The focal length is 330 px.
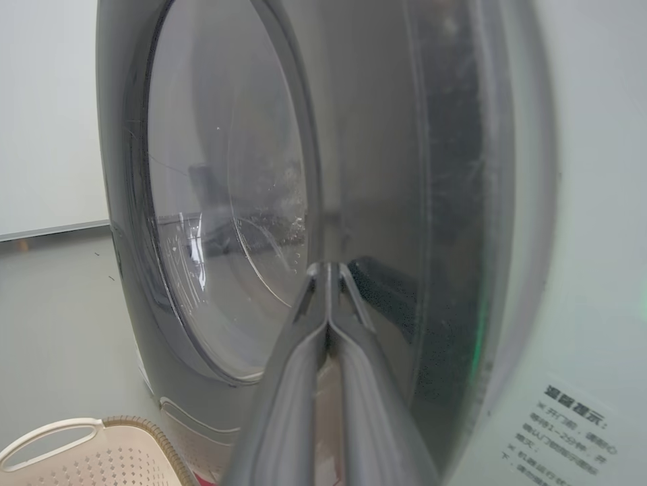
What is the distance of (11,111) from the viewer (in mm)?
824

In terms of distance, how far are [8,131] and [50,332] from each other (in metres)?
0.54

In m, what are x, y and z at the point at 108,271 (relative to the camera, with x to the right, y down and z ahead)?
(-0.679, 0.090, 1.010)

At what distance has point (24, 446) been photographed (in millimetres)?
324

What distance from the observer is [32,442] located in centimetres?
33.0

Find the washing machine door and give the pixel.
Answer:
(222, 202)

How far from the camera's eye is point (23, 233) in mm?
929

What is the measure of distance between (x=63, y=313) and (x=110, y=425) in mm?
578

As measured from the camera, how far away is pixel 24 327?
28.66 inches

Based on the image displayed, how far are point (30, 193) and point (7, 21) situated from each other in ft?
1.39

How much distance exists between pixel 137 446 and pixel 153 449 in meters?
0.02

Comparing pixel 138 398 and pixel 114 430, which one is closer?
pixel 114 430

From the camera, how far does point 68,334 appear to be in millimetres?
725

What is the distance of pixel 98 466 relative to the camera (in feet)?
1.24

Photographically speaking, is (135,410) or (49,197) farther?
(49,197)

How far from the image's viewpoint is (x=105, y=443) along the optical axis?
1.241 feet

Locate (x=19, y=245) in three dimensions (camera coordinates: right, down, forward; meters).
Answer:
(-1.070, 0.006, 1.103)

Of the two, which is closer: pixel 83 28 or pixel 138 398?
pixel 138 398
